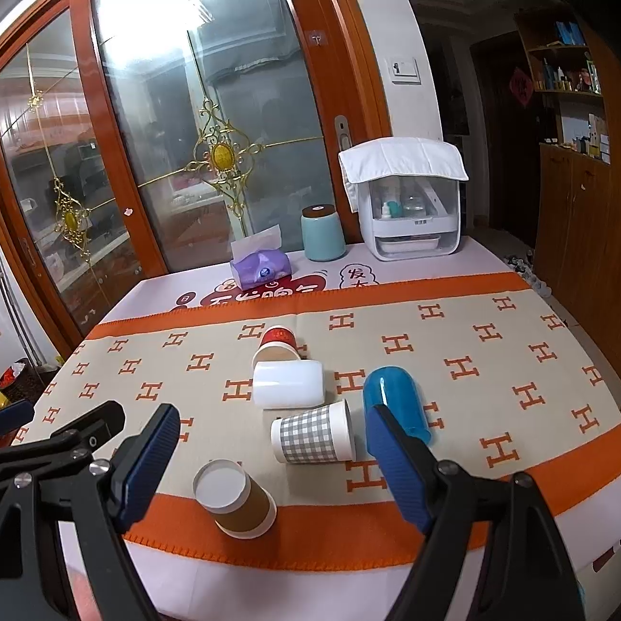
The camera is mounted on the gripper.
width (the white cup at (283, 384))	6.3 cm
length of the white cup at (283, 384)	9.1 cm
the brown-sleeved paper cup at (241, 508) camera range	22.4 cm
